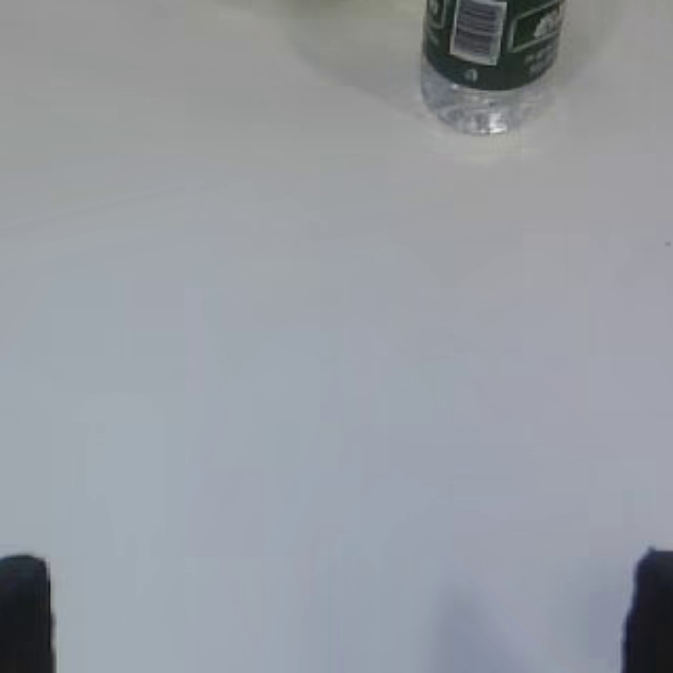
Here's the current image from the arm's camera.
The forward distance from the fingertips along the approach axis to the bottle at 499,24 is three hundred forty-eight millimetres.
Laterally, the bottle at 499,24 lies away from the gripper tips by sixty-eight millimetres right.
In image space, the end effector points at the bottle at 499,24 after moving up.
